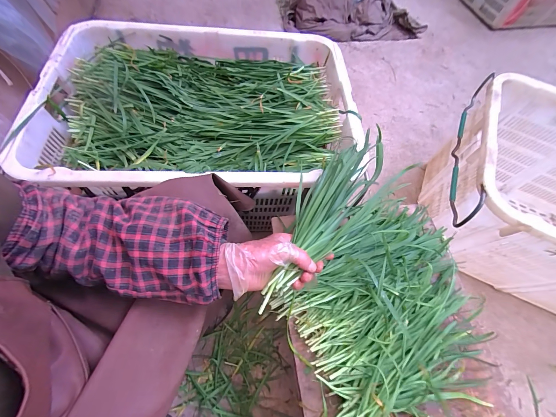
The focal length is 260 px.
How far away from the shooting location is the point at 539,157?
0.811m

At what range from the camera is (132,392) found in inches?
12.62

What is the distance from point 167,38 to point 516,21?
1.644 m

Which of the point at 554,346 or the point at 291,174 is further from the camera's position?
the point at 554,346

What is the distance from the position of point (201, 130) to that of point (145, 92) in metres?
0.152

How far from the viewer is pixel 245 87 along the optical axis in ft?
2.168

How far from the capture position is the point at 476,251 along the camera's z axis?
0.676 metres

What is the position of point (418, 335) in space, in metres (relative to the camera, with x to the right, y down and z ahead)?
(0.238, 0.216, 0.455)

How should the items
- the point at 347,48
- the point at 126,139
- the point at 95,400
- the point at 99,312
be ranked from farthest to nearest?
1. the point at 347,48
2. the point at 126,139
3. the point at 99,312
4. the point at 95,400

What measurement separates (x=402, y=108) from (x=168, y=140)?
2.987 ft

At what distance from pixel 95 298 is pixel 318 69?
70.5cm

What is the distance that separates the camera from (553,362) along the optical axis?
728 millimetres

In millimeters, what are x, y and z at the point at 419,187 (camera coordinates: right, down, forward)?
(500, -74, 939)

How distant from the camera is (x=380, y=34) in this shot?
129.1 cm

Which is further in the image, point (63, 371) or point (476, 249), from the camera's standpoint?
point (476, 249)

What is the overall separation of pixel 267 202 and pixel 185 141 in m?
0.237

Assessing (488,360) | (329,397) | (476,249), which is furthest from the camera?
(476,249)

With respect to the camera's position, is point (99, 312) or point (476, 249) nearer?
point (99, 312)

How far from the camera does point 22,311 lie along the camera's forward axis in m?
0.234

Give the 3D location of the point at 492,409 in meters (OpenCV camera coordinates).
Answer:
(0.344, 0.323, 0.436)

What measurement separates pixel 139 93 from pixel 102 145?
0.477 feet

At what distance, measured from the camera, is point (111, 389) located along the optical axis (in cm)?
30.9

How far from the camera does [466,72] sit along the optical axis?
1.186 meters
